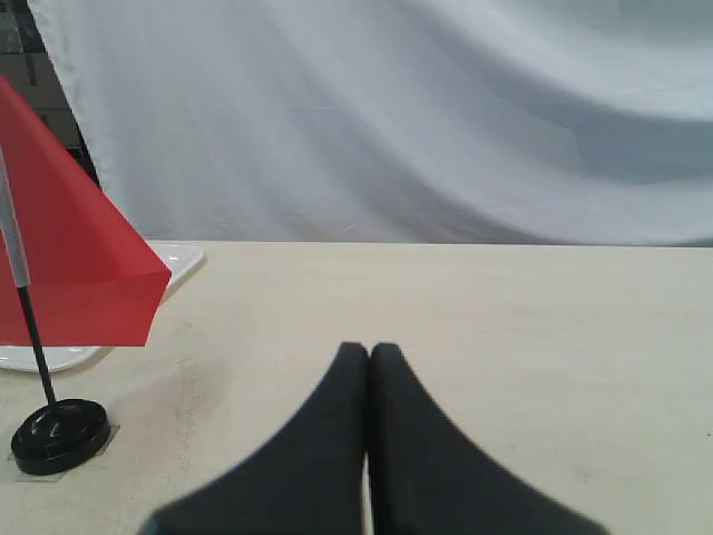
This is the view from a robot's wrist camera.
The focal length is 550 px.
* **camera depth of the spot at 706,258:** 0.662 metres.
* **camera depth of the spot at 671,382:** 0.458 metres.
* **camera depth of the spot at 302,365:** 0.494 metres.
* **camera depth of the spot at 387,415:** 0.087 metres.
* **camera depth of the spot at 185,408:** 0.447 metres.
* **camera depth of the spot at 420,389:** 0.094 metres.
